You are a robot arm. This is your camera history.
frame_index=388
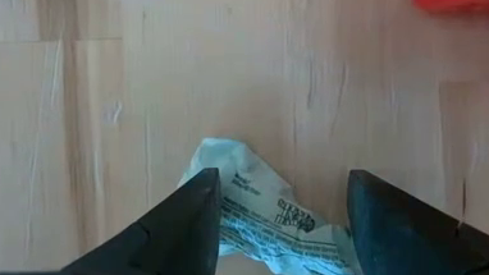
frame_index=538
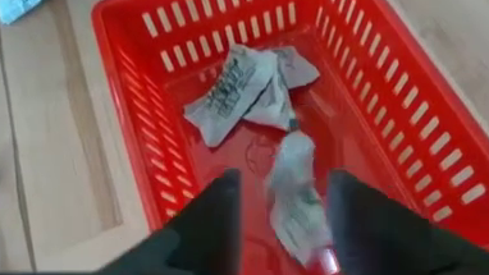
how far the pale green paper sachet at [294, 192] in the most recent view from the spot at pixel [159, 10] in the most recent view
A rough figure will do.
10 cm.
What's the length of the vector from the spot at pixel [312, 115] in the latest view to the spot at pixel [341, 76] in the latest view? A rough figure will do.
3 cm.
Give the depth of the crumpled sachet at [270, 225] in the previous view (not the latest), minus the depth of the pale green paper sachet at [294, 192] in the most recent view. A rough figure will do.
-8 cm.
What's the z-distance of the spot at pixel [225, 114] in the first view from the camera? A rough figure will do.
11 cm.
